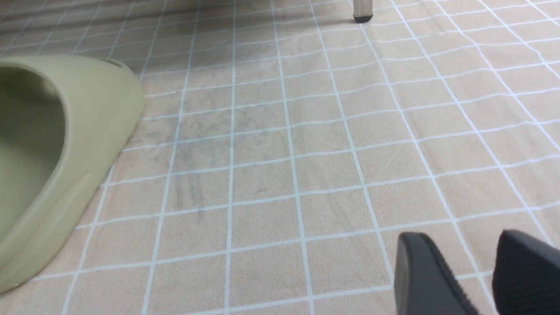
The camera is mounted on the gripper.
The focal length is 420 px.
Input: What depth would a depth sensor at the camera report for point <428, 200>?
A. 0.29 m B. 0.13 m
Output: A
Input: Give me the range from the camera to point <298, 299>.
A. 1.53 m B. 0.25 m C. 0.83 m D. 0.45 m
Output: B
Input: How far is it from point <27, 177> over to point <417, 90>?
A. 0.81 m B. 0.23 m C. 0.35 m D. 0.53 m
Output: C
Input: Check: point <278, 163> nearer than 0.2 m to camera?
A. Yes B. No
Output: B
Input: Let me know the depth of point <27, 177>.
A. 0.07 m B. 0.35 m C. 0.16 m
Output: B
